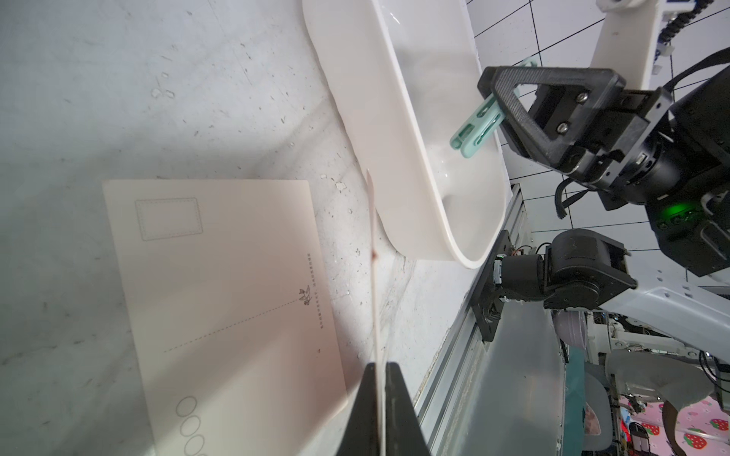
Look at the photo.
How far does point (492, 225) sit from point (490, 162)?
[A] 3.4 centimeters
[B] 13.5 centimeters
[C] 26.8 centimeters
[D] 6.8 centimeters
[D] 6.8 centimeters
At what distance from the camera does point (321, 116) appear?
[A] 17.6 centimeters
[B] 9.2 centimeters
[A] 17.6 centimeters
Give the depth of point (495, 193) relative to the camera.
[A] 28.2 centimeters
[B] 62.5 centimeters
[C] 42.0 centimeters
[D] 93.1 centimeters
[A] 28.2 centimeters
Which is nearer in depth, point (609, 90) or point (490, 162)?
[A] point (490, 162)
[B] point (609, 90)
[B] point (609, 90)
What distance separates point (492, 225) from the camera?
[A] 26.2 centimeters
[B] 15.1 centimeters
[A] 26.2 centimeters
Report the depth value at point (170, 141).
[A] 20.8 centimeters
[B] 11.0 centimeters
[B] 11.0 centimeters
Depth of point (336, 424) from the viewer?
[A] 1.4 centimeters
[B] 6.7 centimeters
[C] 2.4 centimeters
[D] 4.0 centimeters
[B] 6.7 centimeters
